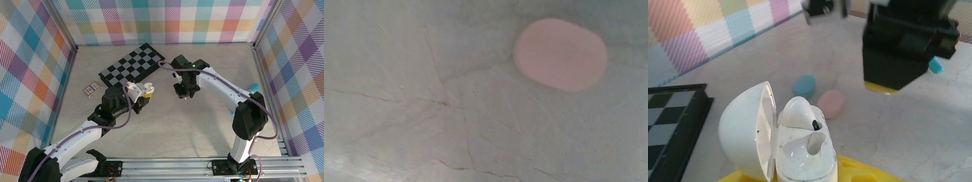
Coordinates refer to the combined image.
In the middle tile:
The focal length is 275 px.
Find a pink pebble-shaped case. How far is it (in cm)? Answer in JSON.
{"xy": [561, 54], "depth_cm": 17.6}
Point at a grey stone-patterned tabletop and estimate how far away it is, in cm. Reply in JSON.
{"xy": [370, 102], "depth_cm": 21.1}
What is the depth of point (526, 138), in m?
0.214
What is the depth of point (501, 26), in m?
0.195
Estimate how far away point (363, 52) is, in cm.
20.2
